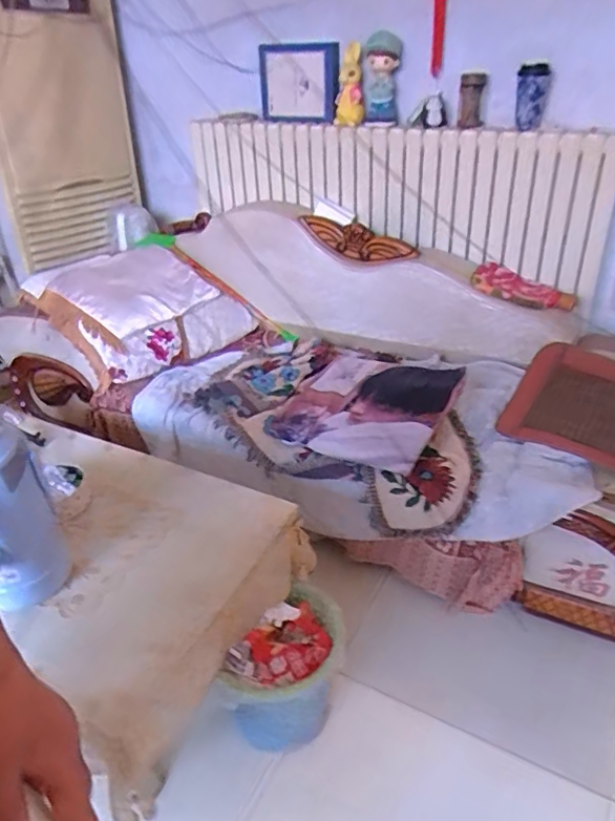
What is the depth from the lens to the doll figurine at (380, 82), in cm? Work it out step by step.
Edge pixels: (383, 30), (379, 123)
True size across the view ~ 25.6 cm
Apparent size = sqrt((383 - 379)**2 + (123 - 30)**2) = 93 px
Focal length ~ 590 px
Distance from the camera = focal length * true size / apparent size = 590 * 25.6 / 93 = 162.4 cm
